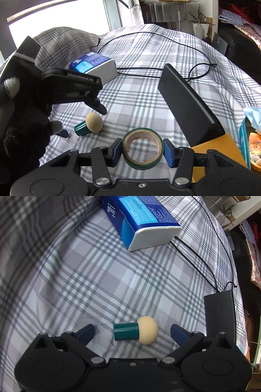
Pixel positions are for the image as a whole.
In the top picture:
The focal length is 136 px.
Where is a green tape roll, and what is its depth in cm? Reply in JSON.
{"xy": [142, 149], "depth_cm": 21.2}
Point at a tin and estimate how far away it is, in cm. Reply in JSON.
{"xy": [243, 136], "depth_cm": 19.0}
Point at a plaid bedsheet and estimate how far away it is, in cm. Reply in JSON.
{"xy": [145, 100], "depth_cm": 28.8}
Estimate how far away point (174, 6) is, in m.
0.65
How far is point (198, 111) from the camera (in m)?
0.18
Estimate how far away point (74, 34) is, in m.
0.43
